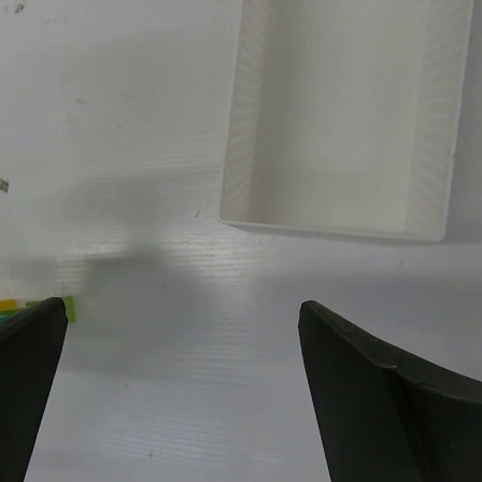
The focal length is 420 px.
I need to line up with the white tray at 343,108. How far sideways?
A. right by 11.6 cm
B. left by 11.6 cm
A
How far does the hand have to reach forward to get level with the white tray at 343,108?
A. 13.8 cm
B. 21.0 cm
B
